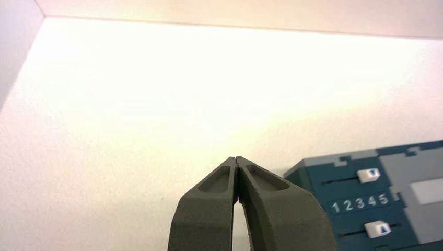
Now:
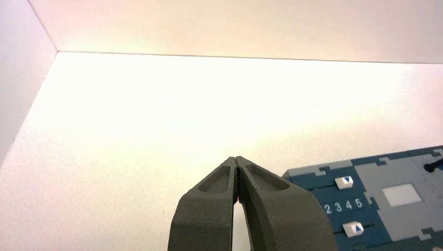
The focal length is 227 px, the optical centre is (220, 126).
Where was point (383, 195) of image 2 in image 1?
[412, 191]
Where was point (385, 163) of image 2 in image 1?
[415, 154]
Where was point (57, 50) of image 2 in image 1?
[44, 15]
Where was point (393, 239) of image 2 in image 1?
[422, 241]
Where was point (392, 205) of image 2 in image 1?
[421, 202]
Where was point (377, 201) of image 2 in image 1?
[405, 197]
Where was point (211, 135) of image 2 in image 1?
[216, 116]
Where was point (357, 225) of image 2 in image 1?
[382, 225]
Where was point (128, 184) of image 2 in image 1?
[124, 168]
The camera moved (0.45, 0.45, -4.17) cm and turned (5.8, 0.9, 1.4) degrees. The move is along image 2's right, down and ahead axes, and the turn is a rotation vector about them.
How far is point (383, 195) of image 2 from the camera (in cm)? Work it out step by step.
Same point in image 1: (412, 191)
Lens distortion: small
Corrected for the turn = (412, 191) rotated by (-5.8, -0.9, -1.4) degrees = (414, 211)
Shift in x = 414 - 383 = 31 px
Pixels from centre = 414 - 220 = 194 px
Depth = (focal length · move right - pixels from centre · move ahead) / shift = (227 · 0.45 - 194 · (-4.17)) / 31 = (102.15 - (-808.98)) / 31 = 911.13 / 31 = 29.4 cm
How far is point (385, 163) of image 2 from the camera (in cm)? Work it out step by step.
Same point in image 1: (415, 154)
Lens distortion: small
Corrected for the turn = (415, 154) rotated by (-5.8, -0.9, -1.4) degrees = (413, 172)
Shift in x = 413 - 385 = 28 px
Pixels from centre = 413 - 220 = 193 px
Depth = (focal length · move right - pixels from centre · move ahead) / shift = (227 · 0.45 - 193 · (-4.17)) / 28 = (102.15 - (-804.81)) / 28 = 906.96 / 28 = 32.4 cm
